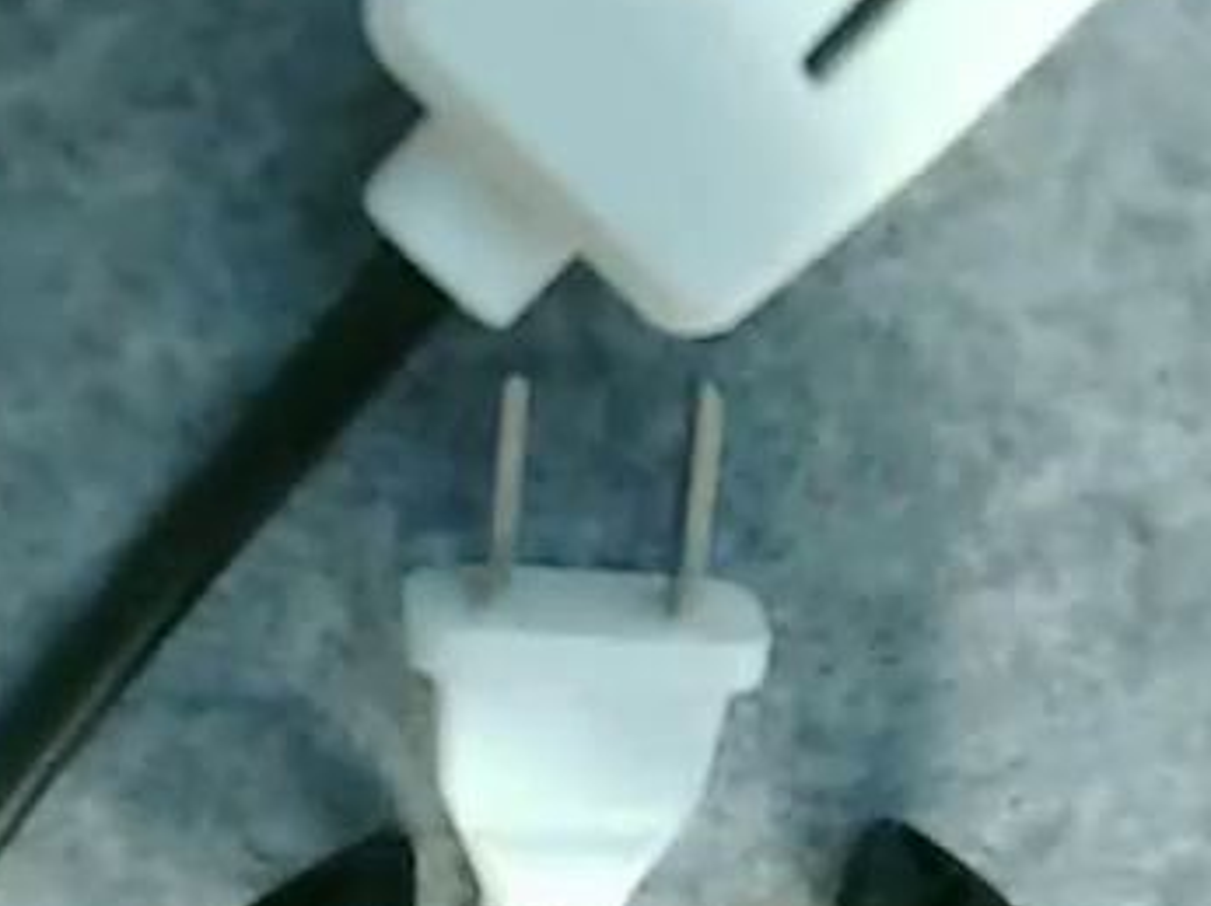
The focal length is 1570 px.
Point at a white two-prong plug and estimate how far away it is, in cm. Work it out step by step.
Pixel: (586, 687)
Opposite edges: (437, 754), (724, 708)
Apparent span = sqrt((724 - 437)**2 + (754 - 708)**2) = 291 px
Real span ~ 2.1 cm
Depth = focal length * real span / apparent span = 1570 * 2.1 / 291 = 11.3 cm
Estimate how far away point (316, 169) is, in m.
0.11
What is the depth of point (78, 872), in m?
0.12
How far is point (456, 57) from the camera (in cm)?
8.8
